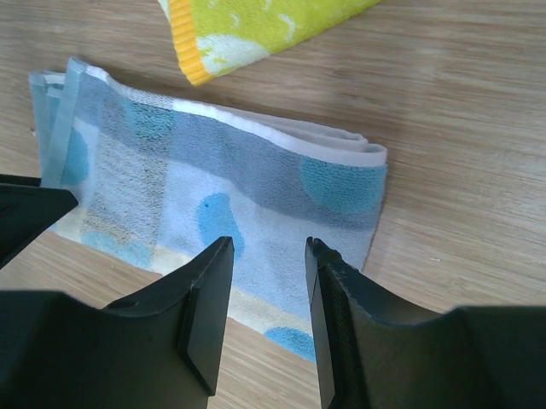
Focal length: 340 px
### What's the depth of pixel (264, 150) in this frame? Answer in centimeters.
It's roughly 16.7 centimeters from the lens.

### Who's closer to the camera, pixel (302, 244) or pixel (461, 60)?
Pixel (461, 60) is the nearer one.

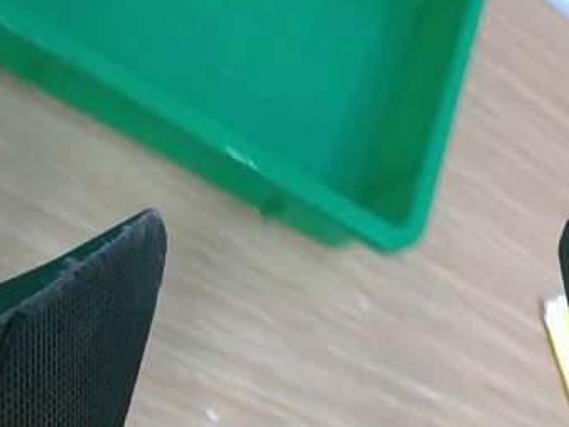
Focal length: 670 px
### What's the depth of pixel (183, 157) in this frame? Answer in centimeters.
It's roughly 32.3 centimeters from the lens.

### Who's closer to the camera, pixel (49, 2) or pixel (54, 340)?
Pixel (54, 340) is the nearer one.

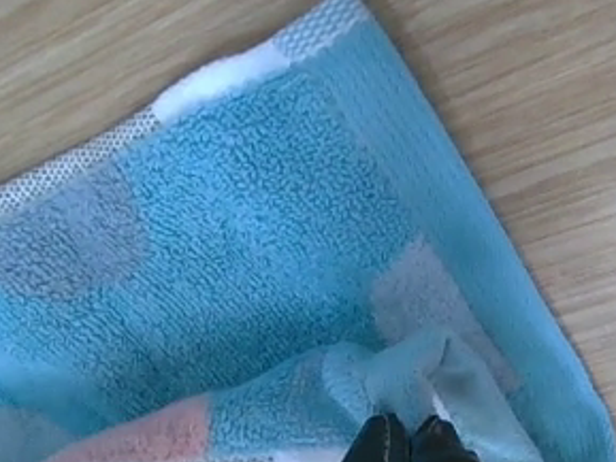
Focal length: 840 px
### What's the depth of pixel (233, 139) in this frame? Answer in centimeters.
It's roughly 16.2 centimeters from the lens.

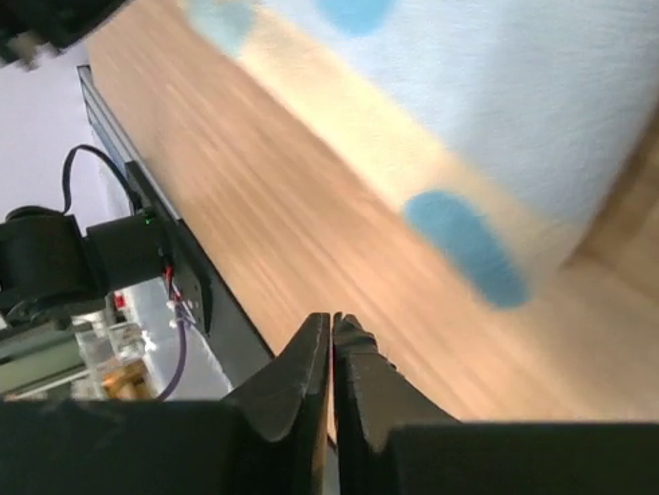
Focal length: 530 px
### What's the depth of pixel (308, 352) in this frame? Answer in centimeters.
It's roughly 10.6 centimeters from the lens.

